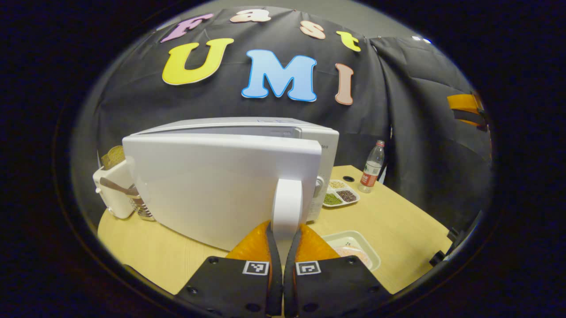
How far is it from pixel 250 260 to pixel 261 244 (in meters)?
0.03

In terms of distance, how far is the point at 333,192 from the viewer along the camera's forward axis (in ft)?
1.59

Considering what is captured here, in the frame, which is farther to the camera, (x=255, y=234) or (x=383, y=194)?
(x=383, y=194)

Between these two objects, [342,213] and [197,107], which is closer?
[342,213]

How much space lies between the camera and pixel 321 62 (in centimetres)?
58.4

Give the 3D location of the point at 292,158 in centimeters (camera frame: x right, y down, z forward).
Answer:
(0.8, -0.3, 12.9)

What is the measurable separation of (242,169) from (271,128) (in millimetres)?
122

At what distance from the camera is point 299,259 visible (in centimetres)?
7.3

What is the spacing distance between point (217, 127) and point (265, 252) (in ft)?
0.69

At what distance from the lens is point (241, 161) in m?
0.13

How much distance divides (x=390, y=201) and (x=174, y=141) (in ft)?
2.17

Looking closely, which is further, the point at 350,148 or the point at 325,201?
the point at 350,148

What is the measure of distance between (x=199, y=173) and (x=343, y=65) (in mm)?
962

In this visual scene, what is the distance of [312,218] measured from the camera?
13.34 inches

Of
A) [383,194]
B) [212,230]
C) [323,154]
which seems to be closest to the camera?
[212,230]

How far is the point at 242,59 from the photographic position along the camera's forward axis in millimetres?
469

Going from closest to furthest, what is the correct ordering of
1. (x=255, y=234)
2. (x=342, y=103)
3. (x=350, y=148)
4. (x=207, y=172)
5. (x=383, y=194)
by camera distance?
(x=255, y=234) < (x=207, y=172) < (x=383, y=194) < (x=342, y=103) < (x=350, y=148)

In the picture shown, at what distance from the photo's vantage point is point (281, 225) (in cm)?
10.9

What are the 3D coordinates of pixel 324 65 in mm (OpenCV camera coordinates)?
(235, -619, 597)

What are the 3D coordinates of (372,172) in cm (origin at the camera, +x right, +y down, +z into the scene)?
(34.6, 5.0, 47.0)

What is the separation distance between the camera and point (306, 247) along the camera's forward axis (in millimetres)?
88

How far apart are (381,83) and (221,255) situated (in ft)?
4.31

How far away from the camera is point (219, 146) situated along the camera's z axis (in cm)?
12.7
